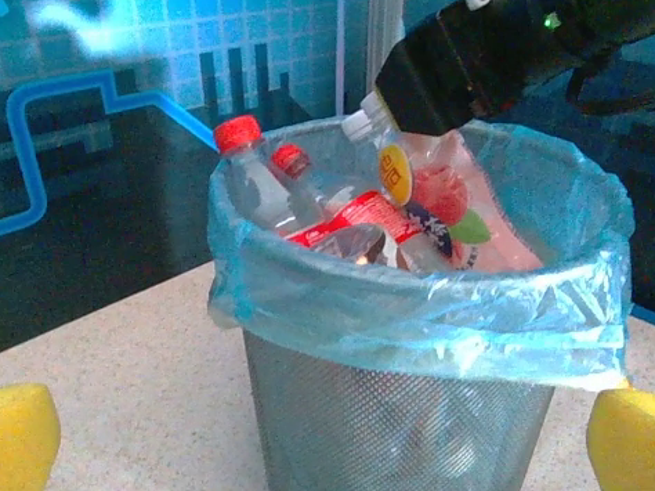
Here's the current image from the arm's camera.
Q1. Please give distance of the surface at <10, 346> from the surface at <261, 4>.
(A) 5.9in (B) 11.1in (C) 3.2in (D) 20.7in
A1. D

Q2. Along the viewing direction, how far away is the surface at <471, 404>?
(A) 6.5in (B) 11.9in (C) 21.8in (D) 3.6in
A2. B

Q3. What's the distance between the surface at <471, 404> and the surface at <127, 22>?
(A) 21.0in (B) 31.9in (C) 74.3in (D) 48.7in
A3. A

